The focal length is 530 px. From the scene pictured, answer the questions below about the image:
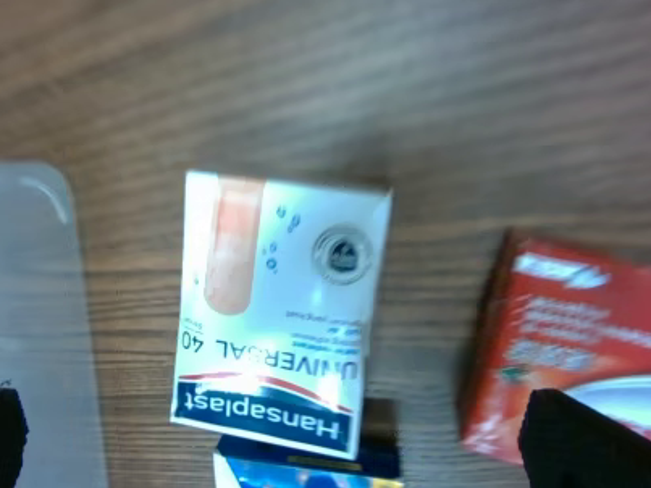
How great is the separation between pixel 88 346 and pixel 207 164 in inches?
4.45

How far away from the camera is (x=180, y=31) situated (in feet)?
0.728

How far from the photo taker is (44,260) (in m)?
0.248

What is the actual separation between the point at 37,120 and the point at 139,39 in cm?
6.5

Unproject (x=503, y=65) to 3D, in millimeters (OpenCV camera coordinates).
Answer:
(69, -71, 213)

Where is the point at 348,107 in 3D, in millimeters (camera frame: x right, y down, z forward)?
(9, -58, 222)

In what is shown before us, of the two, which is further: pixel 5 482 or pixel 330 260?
pixel 330 260

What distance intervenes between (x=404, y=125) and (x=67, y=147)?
0.514ft

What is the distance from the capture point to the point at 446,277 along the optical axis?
0.763 feet

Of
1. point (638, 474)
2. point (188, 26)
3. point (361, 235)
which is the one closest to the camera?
point (638, 474)

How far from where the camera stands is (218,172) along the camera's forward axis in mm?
233

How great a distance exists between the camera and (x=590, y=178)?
0.717 feet

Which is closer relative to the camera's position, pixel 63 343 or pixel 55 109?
pixel 55 109

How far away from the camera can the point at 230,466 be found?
0.225 metres

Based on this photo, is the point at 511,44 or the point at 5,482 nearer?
the point at 5,482

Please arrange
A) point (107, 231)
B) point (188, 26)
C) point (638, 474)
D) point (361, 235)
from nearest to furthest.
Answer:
point (638, 474), point (361, 235), point (188, 26), point (107, 231)

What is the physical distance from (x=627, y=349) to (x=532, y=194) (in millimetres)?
66

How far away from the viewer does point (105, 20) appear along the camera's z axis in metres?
0.224

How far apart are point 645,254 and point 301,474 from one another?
0.165 metres

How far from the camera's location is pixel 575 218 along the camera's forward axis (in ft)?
0.730

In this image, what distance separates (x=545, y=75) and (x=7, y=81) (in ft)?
0.784

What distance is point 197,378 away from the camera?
0.212 metres

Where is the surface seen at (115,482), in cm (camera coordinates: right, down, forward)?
(-11.1, 12.6, 27.0)
